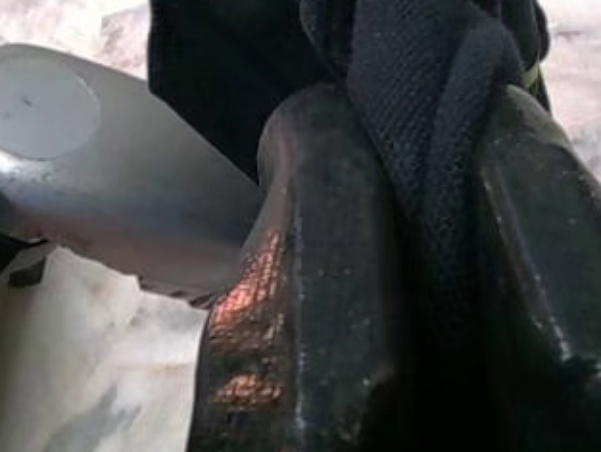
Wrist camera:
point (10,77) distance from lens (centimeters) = 29.0
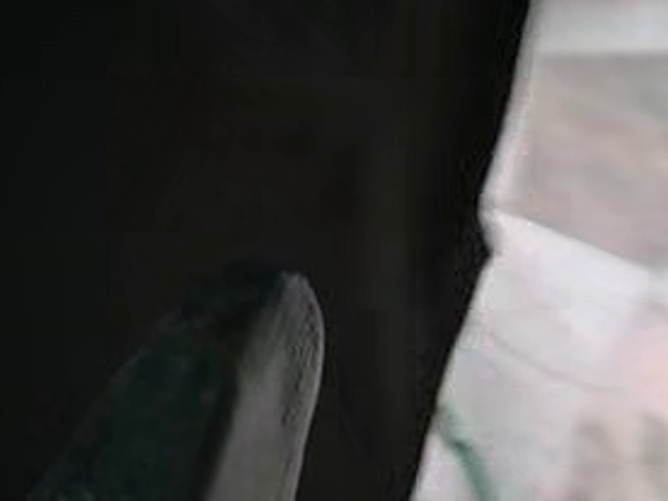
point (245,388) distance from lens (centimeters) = 7.0
